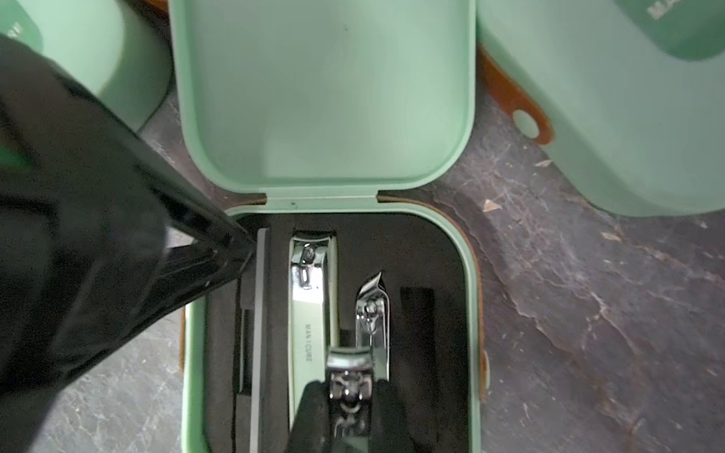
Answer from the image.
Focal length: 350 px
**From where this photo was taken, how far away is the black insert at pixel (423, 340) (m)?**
0.133 metres

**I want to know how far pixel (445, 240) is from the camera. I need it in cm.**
13.2 centimetres

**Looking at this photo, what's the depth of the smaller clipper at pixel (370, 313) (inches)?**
5.3 inches

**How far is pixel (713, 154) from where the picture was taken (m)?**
0.105 metres

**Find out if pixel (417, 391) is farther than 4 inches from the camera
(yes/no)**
Yes

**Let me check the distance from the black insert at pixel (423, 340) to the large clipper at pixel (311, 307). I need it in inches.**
1.7 inches

